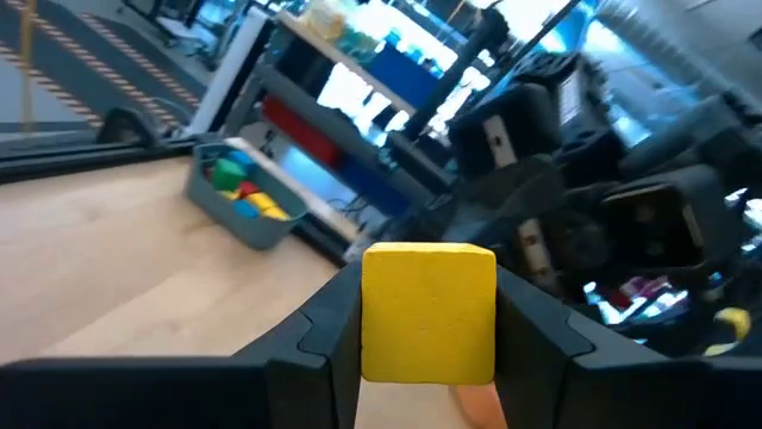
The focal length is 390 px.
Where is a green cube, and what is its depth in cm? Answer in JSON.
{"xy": [229, 173], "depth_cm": 48.5}
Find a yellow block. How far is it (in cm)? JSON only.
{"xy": [430, 280], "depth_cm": 8.5}
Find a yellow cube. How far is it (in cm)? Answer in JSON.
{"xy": [274, 212], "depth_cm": 52.7}
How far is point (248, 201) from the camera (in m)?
0.51
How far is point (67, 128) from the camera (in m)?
1.82
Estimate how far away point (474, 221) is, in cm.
20.0
